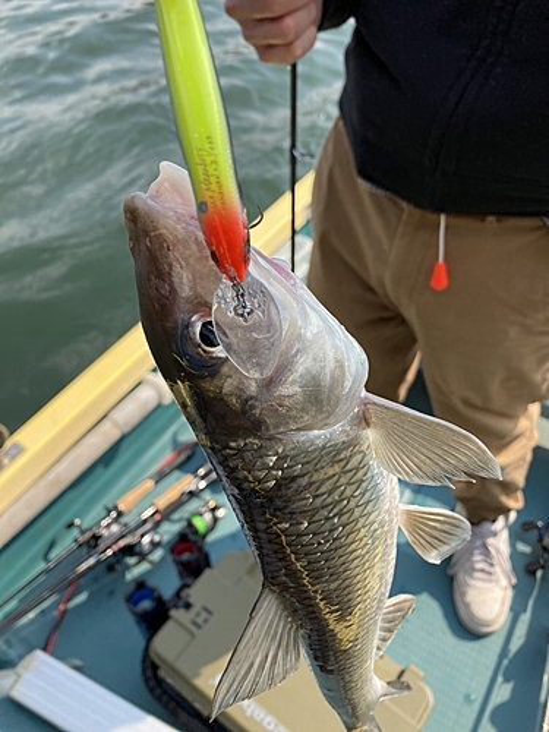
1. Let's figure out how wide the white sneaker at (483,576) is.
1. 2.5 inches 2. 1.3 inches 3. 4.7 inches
3. 4.7 inches
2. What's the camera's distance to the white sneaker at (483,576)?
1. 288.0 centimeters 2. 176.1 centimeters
2. 176.1 centimeters
